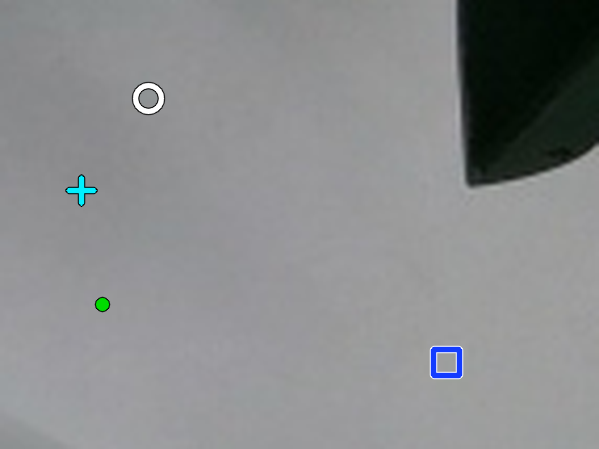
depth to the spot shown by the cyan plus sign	15.9 centimeters
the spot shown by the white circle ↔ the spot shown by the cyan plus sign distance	2.2 centimeters
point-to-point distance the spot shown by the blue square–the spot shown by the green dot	7.8 centimeters
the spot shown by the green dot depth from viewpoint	17.6 centimeters
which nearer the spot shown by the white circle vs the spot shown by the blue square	The spot shown by the white circle
